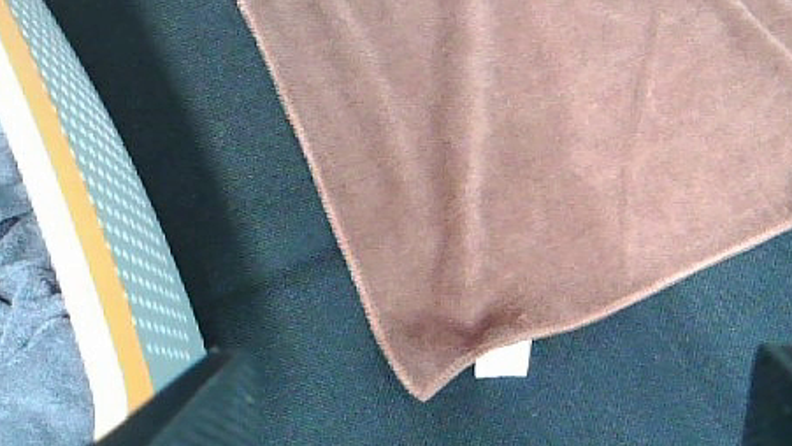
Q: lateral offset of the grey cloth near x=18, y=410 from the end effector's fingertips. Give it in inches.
left: 8 in

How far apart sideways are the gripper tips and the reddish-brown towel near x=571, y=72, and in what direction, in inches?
right: 2 in

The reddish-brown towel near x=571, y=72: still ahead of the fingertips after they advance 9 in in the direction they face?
yes

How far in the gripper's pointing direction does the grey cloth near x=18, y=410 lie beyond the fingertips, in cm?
21 cm

